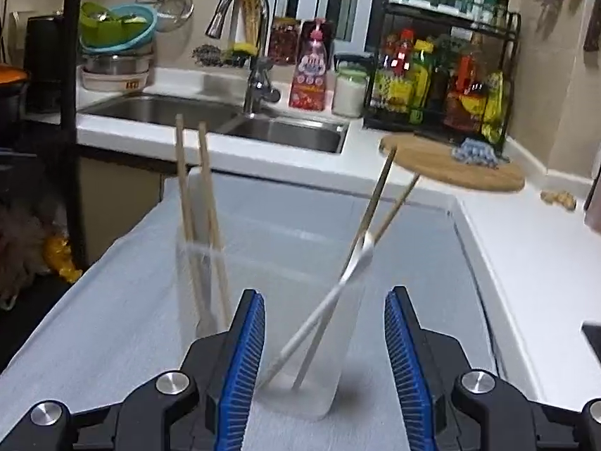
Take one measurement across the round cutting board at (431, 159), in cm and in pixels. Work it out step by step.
Real size ≈ 33.9 cm
Edge pixels: (379, 145), (524, 185)
Size in the image = √((524 − 379)² + (185 − 145)²) = 150 px
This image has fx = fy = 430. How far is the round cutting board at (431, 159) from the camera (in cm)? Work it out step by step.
Distance = focal length × real size ÷ size in the image = 430 × 33.9 ÷ 150 = 97.2 cm
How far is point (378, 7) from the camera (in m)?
1.287
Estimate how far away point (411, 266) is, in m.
0.602
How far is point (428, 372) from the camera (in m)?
0.081
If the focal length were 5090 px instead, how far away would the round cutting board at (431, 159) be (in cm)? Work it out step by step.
Distance = focal length × real size ÷ size in the image = 5090 × 33.9 ÷ 150 = 1150.3 cm
